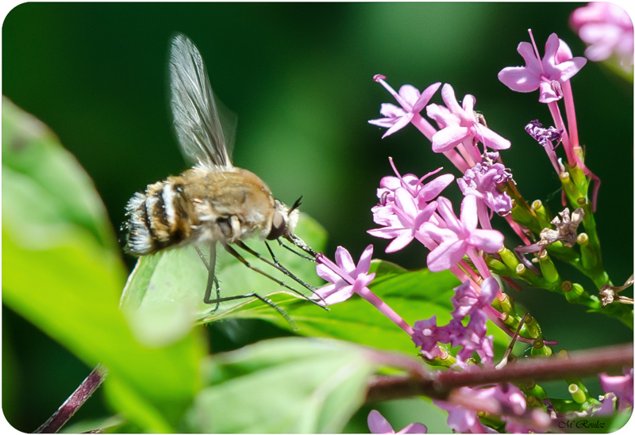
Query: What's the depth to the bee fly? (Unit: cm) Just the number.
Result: 6.8
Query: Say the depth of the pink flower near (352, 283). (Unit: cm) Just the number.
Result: 6.0
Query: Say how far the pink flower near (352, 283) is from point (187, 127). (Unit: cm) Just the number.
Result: 2.3
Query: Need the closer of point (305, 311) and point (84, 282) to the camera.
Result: point (84, 282)
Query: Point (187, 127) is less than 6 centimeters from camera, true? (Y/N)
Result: N
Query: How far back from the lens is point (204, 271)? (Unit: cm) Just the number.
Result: 6.9
